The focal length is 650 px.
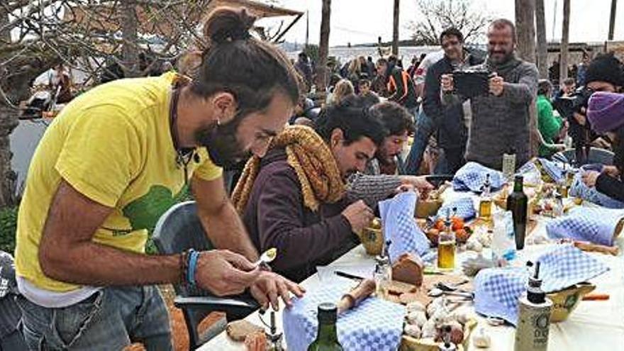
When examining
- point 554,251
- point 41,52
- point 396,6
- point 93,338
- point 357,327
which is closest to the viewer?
point 357,327

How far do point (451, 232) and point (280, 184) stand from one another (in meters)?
0.68

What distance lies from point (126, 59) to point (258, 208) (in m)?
1.95

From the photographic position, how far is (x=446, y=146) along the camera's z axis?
17.6ft

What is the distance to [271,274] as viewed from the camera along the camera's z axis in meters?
1.57

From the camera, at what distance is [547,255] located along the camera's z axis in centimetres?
192

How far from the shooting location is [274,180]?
2.25 metres

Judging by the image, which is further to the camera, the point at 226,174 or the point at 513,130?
the point at 513,130

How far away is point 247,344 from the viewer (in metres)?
1.47

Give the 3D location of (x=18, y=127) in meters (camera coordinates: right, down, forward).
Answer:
(-2.93, -0.47, 6.45)

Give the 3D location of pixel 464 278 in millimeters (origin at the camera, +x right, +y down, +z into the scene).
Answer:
(487, 328, 2061)

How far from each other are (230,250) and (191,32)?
4.85 ft

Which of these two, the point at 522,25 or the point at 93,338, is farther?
the point at 522,25

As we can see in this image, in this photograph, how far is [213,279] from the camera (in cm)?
143

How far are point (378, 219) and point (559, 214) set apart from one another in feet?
3.44

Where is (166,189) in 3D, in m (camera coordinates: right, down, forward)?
(-0.35, 0.03, 1.58)

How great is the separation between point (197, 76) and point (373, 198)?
4.63 ft

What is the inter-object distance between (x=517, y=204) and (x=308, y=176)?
93 cm

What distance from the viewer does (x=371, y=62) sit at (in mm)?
12602

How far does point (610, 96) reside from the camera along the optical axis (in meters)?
3.16

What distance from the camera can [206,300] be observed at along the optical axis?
1.90 meters

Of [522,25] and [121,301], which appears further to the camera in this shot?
[522,25]

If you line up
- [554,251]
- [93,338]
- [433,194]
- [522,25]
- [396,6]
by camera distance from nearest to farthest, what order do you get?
1. [93,338]
2. [554,251]
3. [433,194]
4. [522,25]
5. [396,6]
